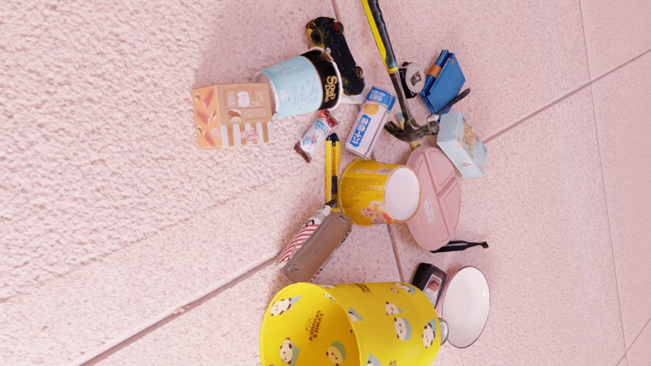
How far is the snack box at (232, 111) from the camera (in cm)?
90.6
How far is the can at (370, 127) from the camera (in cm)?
111.8
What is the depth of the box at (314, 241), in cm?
103.7
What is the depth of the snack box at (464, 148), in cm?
132.0
